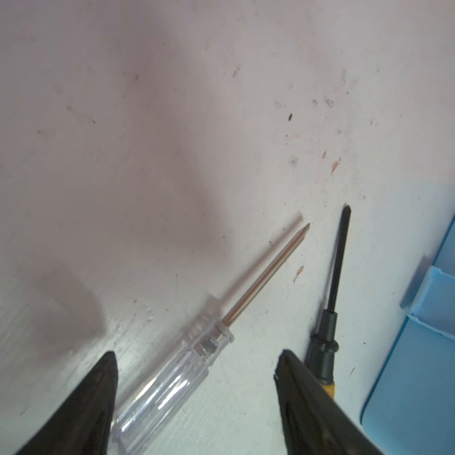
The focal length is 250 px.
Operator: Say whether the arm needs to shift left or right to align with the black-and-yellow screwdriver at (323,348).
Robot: Right.
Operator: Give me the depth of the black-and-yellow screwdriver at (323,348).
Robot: Approximately 16.4 cm.
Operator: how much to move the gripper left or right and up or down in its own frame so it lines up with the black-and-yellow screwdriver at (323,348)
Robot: Right by 8.3 cm and down by 5.3 cm.
